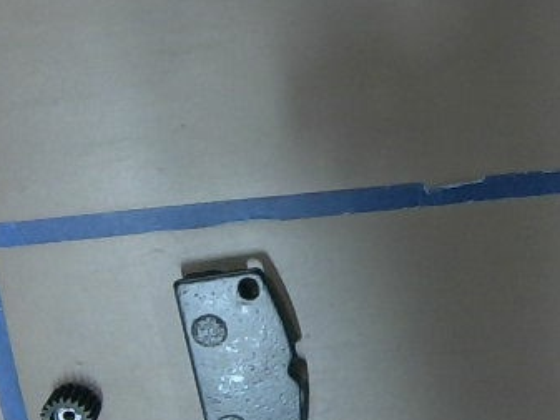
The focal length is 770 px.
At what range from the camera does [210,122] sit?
0.949 ft

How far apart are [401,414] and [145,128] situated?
0.157 metres

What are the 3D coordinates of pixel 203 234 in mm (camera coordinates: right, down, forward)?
(-30, 10, 304)

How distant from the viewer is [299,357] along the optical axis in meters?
0.318

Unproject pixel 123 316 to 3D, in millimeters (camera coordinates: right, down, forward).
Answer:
(-63, 43, 317)

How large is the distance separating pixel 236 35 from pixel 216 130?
36 millimetres

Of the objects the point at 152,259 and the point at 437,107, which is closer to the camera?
the point at 437,107

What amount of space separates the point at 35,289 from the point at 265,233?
0.312 feet

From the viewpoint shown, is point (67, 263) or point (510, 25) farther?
point (67, 263)

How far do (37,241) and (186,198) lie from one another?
0.062 meters

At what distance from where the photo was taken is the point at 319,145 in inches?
11.38

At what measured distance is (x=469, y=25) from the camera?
0.271m

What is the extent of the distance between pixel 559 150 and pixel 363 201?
76 mm

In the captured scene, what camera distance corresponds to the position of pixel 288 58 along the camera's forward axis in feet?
0.917

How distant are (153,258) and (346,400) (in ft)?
0.327

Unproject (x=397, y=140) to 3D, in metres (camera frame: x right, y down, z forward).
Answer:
(0.044, -0.026, 0.286)

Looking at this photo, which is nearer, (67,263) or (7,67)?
(7,67)

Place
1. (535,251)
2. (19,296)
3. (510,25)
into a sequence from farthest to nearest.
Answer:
1. (19,296)
2. (535,251)
3. (510,25)

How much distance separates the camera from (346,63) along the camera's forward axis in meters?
0.279

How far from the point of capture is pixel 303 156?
291mm

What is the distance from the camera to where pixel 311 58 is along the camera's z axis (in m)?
0.279

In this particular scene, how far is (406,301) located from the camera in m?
0.307

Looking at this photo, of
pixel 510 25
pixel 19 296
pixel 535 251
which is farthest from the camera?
pixel 19 296
